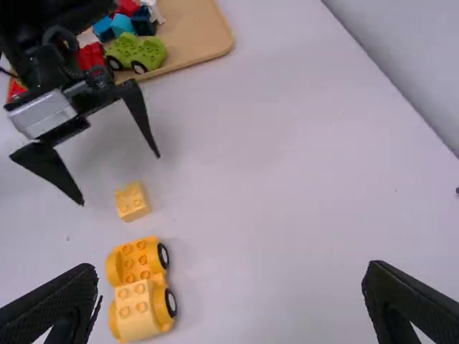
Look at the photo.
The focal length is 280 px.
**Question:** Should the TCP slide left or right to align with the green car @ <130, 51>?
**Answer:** left

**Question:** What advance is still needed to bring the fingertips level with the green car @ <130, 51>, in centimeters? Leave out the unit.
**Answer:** 41.6

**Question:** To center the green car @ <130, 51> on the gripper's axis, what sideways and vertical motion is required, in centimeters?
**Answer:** left 16.2, then up 5.6

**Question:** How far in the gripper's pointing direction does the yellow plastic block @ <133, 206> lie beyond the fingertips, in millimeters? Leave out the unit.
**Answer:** 209

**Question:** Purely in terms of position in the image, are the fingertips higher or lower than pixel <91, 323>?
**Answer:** higher

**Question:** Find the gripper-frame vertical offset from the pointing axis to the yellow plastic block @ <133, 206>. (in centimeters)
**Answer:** down 10.3

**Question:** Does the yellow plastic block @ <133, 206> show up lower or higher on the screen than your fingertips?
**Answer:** higher

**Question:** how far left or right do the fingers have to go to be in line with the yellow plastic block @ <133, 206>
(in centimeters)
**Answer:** left 11.5

